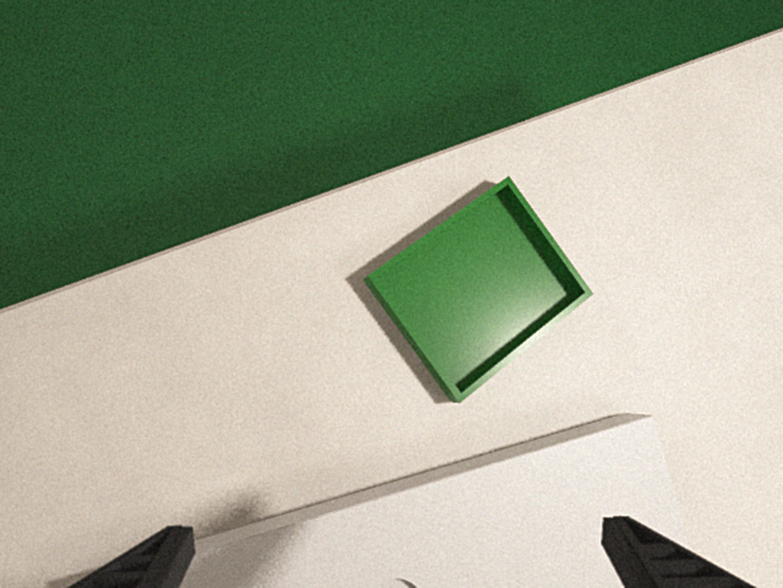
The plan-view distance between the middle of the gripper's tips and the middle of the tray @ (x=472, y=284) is 90 mm.
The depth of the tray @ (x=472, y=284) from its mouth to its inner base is 8 mm.
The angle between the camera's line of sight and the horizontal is 75 deg.
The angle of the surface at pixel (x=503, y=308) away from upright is 90 deg.
